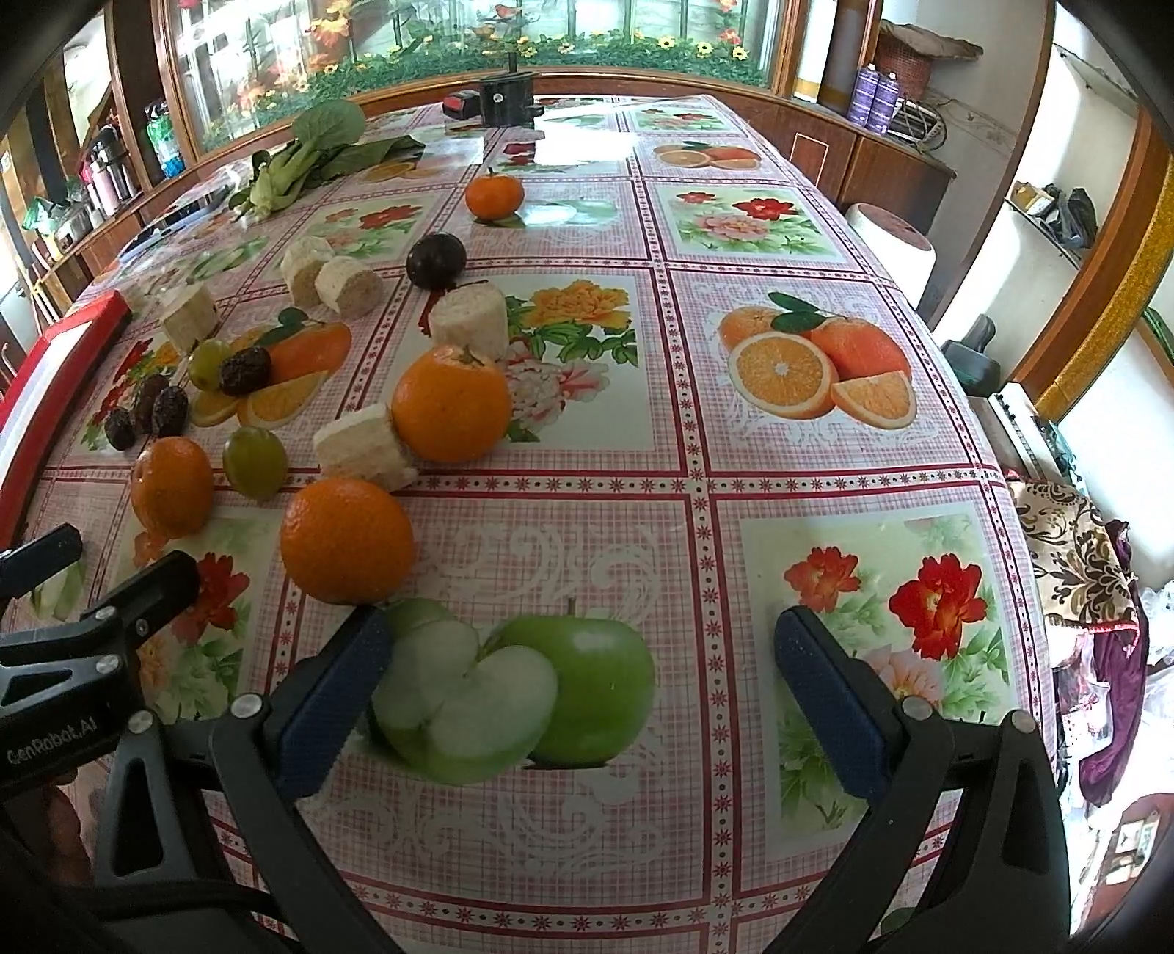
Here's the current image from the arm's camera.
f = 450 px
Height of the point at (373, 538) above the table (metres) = 0.028
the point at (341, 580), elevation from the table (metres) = 0.024
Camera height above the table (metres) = 0.114
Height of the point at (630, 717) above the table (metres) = 0.000
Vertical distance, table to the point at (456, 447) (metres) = 0.016
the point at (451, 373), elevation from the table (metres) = 0.030
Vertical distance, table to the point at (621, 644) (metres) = 0.000
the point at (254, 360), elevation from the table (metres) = 0.015
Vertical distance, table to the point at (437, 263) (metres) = 0.015
